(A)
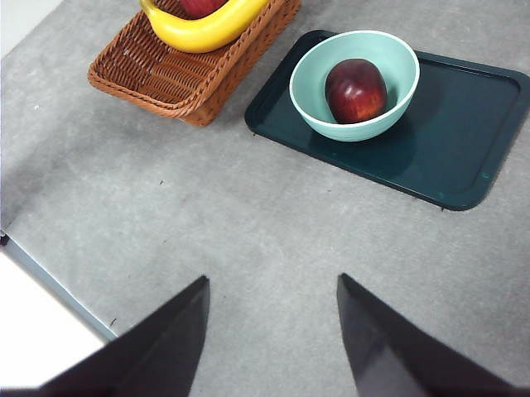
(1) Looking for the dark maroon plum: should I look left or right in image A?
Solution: Right.
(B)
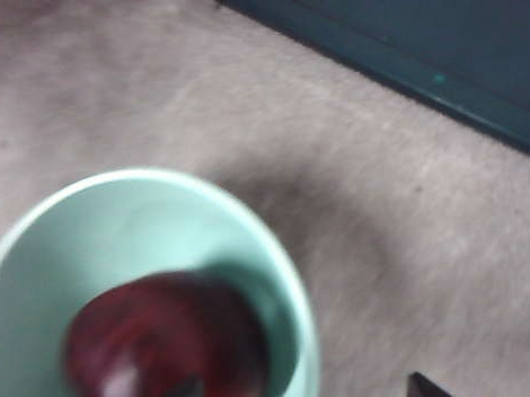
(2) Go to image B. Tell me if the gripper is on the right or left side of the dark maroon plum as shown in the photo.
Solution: Right.
